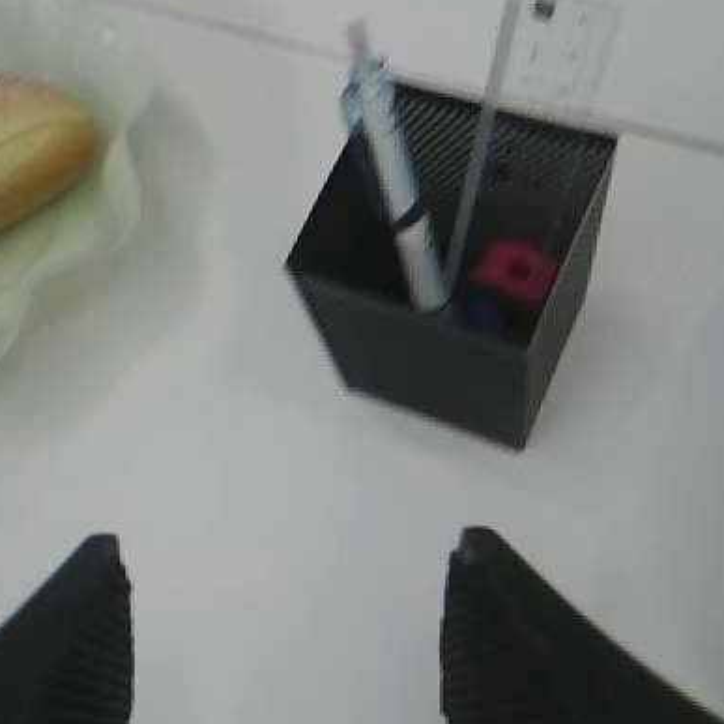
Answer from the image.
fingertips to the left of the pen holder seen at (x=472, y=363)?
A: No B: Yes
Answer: B
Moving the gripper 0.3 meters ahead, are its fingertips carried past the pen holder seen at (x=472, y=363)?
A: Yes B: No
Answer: A
